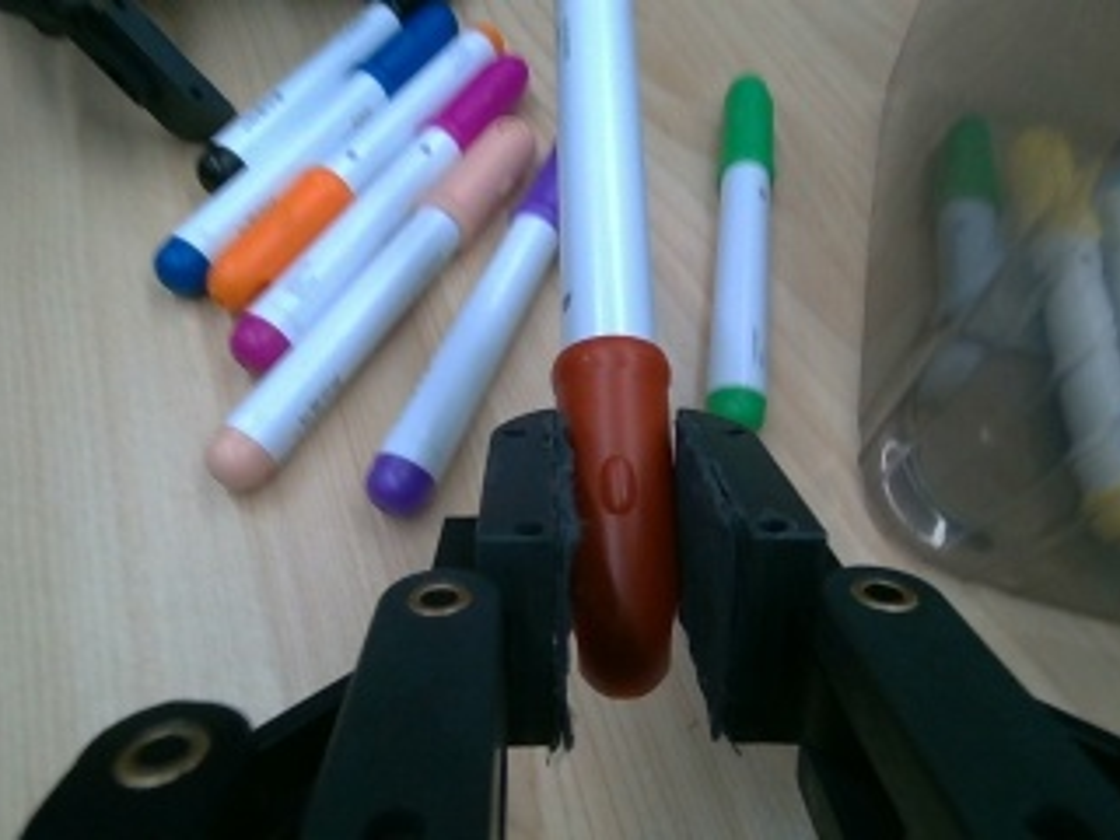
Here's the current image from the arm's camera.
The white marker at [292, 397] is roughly 14 mm across.
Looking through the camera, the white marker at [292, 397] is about 175 mm away.
